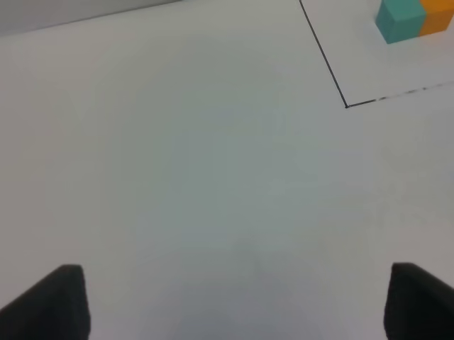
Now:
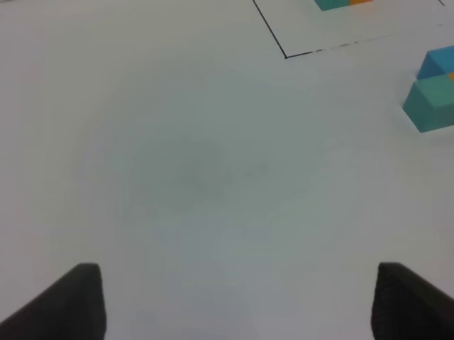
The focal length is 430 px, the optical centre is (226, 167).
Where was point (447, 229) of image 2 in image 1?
out of view
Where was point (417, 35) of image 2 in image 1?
out of view
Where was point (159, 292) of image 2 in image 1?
out of view
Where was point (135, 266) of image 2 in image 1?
out of view
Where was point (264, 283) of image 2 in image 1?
out of view
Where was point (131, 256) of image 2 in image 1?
out of view
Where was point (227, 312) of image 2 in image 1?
out of view
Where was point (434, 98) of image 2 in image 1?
out of view
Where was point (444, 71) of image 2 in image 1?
out of view
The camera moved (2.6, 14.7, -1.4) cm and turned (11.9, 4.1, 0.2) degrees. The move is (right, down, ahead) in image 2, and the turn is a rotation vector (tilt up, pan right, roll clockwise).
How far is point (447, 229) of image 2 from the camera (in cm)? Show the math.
In image 1: out of view, so can't triangulate
Estimated depth ≈ 32.9 cm
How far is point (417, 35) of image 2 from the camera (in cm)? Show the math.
In image 1: out of view, so can't triangulate
Estimated depth ≈ 46.6 cm
